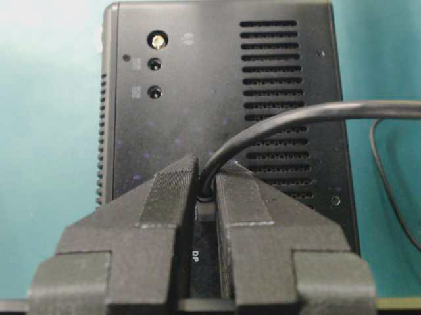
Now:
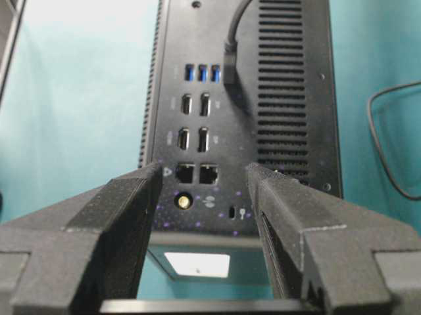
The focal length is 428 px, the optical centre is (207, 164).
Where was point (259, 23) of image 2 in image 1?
[246, 102]
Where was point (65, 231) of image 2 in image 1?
on the gripper
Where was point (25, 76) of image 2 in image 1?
out of view
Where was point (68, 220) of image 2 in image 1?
on the gripper
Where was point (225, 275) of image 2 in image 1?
out of view
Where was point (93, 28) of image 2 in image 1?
[19, 26]
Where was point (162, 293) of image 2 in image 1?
out of view
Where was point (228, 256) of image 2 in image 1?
out of view
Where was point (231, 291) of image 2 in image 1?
out of view
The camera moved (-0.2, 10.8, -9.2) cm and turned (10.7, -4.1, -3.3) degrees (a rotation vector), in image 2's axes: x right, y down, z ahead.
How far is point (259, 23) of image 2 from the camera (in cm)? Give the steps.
Match in image 1: (246, 102)
Lens distortion: small
Without the rotation = (246, 102) rotated by (-10.7, 4.1, 3.3) degrees = (278, 185)
Parallax in y = 185 - 23 = 162 px
Pixels from centre = 185 - 164 = 21 px
Depth = (focal length · move down - pixels from centre · move ahead) / parallax = (428 · 10.8 - 21 · (-9.2)) / 162 = (4622.4 - (-193.2)) / 162 = 4815.6 / 162 = 29.7 cm
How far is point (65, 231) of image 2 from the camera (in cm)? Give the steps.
Match in image 1: it moves with the camera, so can't triangulate
Depth ≈ 8.6 cm
